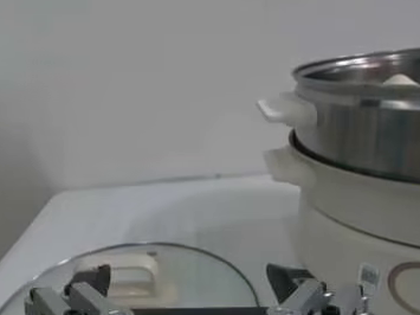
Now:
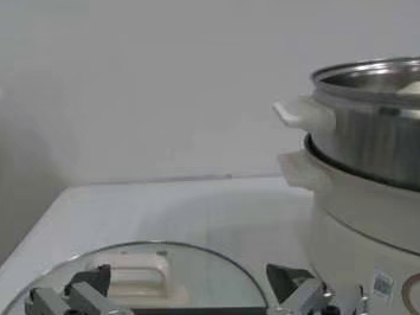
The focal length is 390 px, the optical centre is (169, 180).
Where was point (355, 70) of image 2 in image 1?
[336, 65]
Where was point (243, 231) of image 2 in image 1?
[232, 229]
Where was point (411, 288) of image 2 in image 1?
[396, 277]
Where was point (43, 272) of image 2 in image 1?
[33, 277]
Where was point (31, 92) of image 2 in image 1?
[17, 98]
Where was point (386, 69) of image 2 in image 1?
[367, 63]
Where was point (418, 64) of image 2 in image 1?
[398, 58]
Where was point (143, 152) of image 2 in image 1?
[132, 154]
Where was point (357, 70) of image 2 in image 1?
[339, 65]
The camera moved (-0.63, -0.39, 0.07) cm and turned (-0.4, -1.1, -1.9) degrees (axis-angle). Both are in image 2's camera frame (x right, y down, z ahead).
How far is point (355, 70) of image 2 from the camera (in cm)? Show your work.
In image 1: (336, 65)
Lens distortion: small
Corrected for the turn = (336, 65) rotated by (0.4, 1.1, 1.9) degrees = (349, 67)
Parallax in x = 349 − 355 = -6 px, too small to triangulate
Depth ≈ 46.5 cm
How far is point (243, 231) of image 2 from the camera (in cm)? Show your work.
In image 1: (232, 229)
Lens distortion: small
Corrected for the turn = (232, 229) rotated by (0.4, 1.1, 1.9) degrees = (238, 229)
Parallax in x = 238 − 243 = -5 px, too small to triangulate
Depth ≈ 55.6 cm
